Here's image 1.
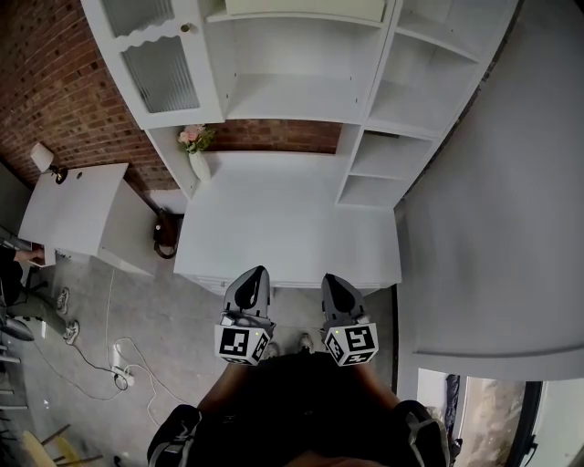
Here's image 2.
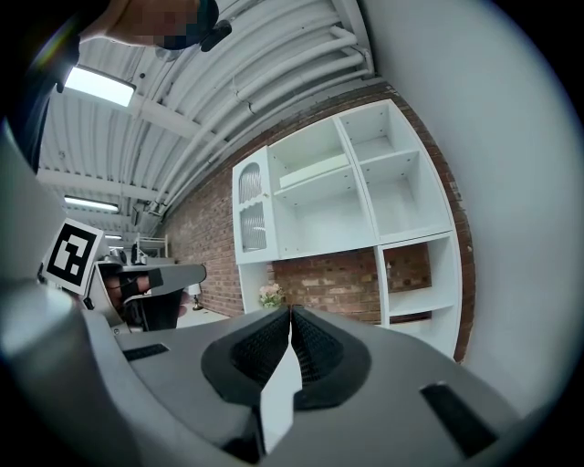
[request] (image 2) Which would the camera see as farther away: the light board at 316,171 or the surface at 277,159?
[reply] The surface at 277,159 lies farther out.
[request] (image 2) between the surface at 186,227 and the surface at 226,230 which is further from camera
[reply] The surface at 186,227 is the more distant one.
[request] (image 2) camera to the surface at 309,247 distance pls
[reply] It's roughly 0.813 metres from the lens.
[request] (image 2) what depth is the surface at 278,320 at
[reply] About 0.094 metres.
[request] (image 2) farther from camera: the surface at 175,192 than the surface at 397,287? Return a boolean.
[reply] True
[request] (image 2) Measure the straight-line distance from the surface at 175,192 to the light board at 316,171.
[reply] Around 2.444 metres, point to point.
